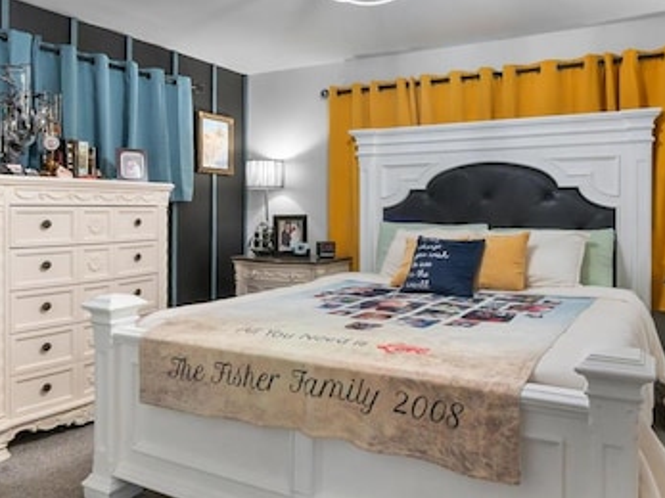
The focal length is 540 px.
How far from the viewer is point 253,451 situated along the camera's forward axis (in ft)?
6.47

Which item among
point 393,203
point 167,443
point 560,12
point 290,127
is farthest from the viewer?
point 290,127

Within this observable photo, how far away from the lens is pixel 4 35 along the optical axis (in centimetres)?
321

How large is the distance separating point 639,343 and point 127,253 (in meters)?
2.77

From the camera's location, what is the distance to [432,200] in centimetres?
370

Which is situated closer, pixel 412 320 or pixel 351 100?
pixel 412 320

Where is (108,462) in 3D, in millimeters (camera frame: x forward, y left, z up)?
(2363, 859, -826)

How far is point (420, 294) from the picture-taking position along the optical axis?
2.86 metres

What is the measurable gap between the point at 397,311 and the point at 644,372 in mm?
1257

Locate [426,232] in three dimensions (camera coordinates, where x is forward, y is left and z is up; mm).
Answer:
(3445, -612, 112)

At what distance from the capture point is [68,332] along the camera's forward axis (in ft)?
10.3

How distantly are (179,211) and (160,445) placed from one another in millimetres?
2369

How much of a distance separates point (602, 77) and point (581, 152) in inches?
20.1

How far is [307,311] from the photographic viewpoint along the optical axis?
242 cm

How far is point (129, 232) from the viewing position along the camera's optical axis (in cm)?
341

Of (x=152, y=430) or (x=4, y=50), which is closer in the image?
(x=152, y=430)

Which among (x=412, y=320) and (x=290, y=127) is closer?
(x=412, y=320)

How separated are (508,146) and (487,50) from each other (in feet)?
2.48

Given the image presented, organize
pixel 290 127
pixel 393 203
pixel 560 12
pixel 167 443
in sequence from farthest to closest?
pixel 290 127 → pixel 393 203 → pixel 560 12 → pixel 167 443

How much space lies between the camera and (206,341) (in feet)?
6.66

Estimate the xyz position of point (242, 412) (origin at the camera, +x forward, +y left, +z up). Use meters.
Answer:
(1.92, 0.29, -0.54)

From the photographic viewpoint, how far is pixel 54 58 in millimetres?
3456

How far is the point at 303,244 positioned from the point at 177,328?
2239 millimetres
